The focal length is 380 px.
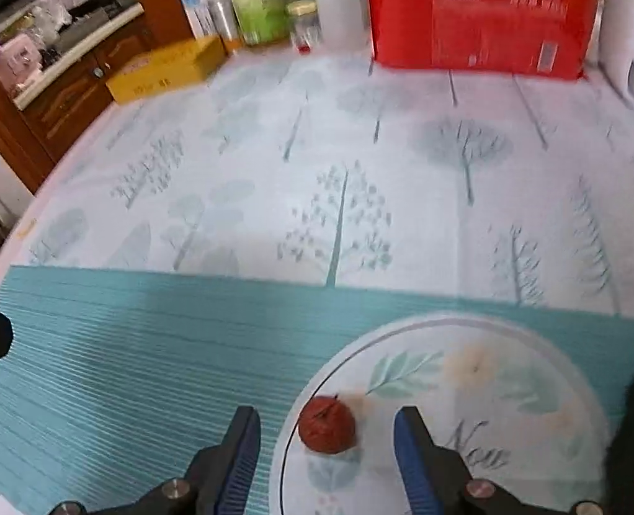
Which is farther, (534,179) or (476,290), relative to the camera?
(534,179)

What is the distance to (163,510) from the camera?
0.198 ft

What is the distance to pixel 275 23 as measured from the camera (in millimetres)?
494

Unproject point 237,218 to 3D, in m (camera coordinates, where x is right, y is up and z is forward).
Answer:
(-0.065, 0.033, 0.307)

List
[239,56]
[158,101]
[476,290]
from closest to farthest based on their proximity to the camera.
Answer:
[476,290] < [158,101] < [239,56]

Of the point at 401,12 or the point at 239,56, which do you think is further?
the point at 239,56

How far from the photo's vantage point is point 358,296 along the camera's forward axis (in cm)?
24.2

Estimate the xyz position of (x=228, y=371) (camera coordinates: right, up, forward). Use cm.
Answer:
(-5.6, -7.0, 22.6)

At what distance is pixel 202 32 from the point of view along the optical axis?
21.69 inches

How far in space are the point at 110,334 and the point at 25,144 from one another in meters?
1.135

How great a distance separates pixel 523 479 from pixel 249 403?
0.165 m

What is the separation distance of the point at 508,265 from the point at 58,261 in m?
0.412

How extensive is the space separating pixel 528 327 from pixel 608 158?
0.234 meters

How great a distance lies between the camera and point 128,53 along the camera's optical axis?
1.389 meters

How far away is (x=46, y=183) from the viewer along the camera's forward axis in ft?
1.478

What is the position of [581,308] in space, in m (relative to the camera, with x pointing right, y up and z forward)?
(0.177, -0.027, 0.207)

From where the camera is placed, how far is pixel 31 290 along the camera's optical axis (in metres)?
0.316

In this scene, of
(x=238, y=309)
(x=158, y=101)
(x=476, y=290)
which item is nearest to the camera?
(x=476, y=290)

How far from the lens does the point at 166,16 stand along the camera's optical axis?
1.913 ft

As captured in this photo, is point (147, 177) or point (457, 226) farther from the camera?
point (147, 177)

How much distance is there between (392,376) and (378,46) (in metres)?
0.392

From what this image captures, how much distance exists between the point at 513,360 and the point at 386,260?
106 millimetres

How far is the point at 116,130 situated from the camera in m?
0.481
